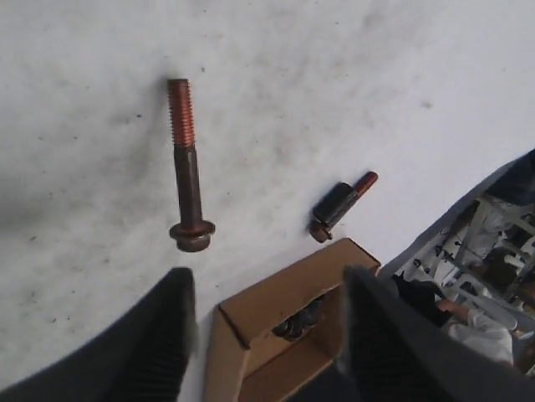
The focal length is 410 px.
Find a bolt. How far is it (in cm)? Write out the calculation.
Location: (192, 234)
Edge pixels: (190, 100), (192, 251)
Apparent size = √((192 - 190)² + (251 - 100)²) = 151 px
Real size ≈ 6.4 cm
Distance from the camera = focal length × real size / apparent size = 410 × 6.4 / 151 = 17.4 cm
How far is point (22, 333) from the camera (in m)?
0.20
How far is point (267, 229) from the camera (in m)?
0.29
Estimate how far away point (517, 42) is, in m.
0.39
